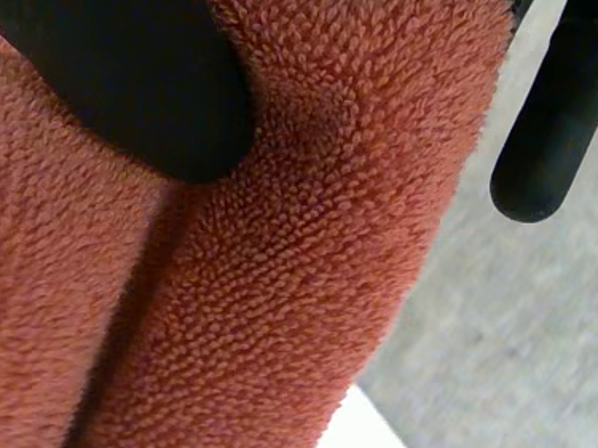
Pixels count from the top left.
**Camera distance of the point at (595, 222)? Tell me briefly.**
626 mm or so.

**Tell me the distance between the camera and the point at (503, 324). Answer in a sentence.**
The point at (503, 324) sits about 680 mm away.

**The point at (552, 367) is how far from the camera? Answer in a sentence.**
Its depth is about 654 mm.

